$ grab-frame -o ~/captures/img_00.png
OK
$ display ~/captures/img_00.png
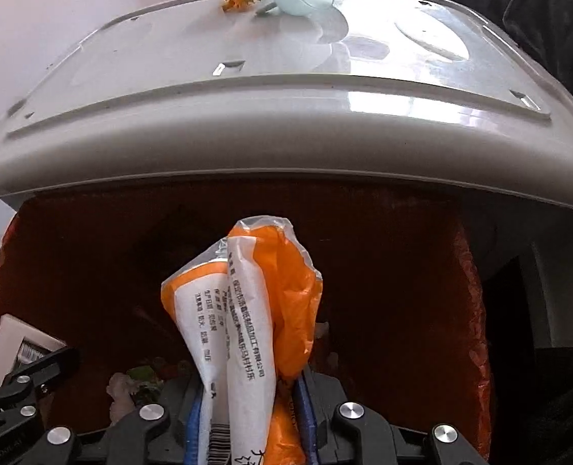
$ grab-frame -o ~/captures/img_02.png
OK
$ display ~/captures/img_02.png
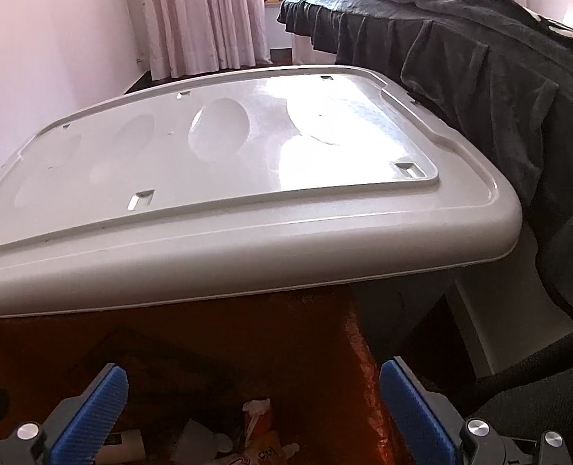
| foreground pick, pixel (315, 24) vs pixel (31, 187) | Pixel (31, 187) |
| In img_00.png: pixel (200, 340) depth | 0.091 m |
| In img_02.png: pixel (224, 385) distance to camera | 0.322 m |
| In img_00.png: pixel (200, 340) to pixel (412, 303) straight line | 0.179 m |
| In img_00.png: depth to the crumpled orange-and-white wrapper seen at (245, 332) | 0.083 m |
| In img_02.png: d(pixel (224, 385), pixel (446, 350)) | 0.347 m |
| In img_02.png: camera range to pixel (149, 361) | 0.267 m |
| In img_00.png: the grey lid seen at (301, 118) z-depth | 0.148 m |
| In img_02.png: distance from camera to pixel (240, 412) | 0.378 m |
